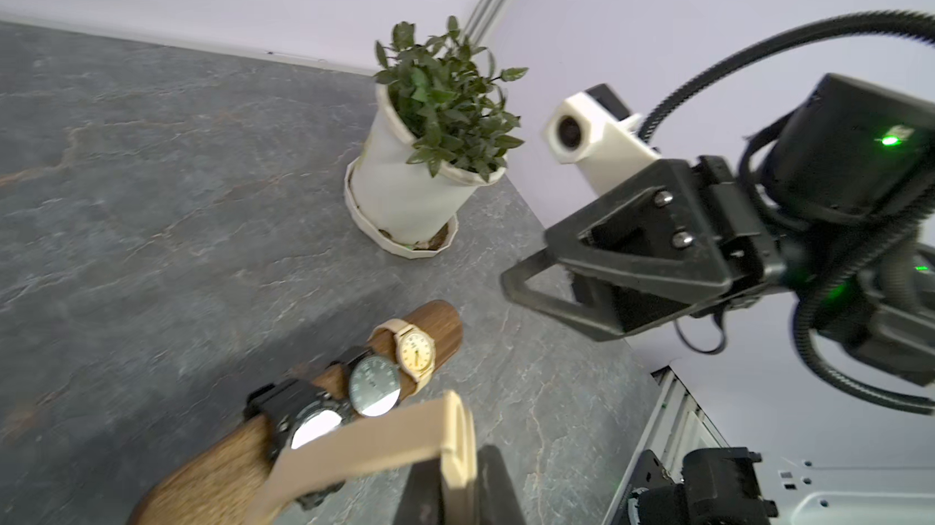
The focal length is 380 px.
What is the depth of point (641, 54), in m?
0.621
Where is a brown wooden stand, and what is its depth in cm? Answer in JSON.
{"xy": [184, 523], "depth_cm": 18.1}
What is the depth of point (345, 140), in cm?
53.8
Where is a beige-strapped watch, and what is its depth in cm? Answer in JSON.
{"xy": [429, 430], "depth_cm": 8.3}
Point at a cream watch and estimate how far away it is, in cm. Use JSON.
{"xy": [414, 344], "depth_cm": 29.5}
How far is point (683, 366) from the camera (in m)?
0.694
